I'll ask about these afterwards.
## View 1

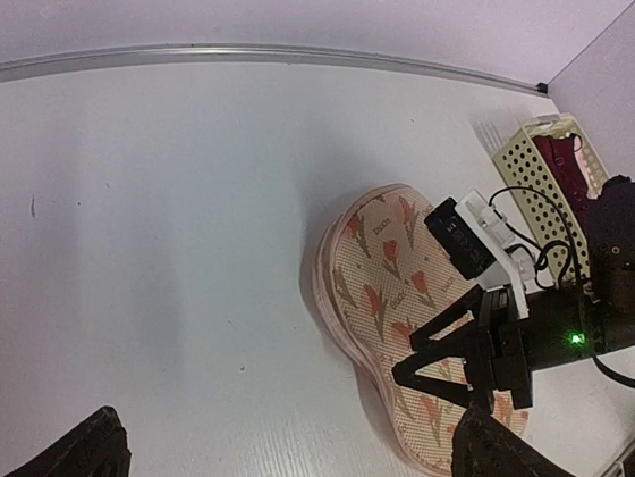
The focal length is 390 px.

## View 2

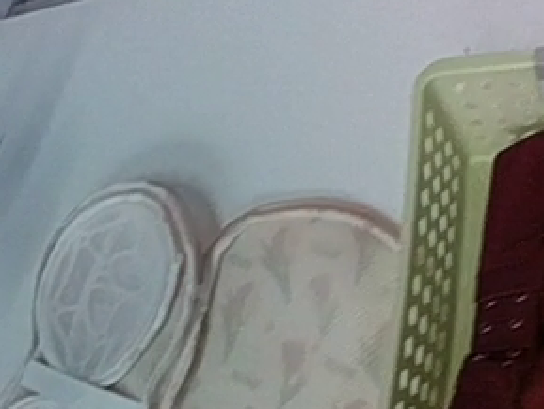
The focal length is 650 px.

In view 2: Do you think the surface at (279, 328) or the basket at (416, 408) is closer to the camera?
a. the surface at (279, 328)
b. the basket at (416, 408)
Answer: b
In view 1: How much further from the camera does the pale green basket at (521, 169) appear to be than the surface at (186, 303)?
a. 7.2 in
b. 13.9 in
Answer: a
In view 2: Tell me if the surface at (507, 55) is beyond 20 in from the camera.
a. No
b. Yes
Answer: a
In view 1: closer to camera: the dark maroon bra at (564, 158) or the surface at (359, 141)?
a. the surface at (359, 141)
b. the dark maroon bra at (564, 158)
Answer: a
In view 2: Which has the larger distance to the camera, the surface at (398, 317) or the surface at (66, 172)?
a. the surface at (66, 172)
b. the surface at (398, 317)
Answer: a
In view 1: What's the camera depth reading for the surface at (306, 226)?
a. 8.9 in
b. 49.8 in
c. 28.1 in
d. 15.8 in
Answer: d
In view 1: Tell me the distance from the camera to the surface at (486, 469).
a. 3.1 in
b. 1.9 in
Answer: a
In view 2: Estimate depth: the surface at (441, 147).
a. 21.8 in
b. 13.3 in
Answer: b
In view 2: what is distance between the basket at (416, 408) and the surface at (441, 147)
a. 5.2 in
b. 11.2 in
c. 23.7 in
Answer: a
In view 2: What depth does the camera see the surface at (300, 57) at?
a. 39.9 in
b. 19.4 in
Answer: b
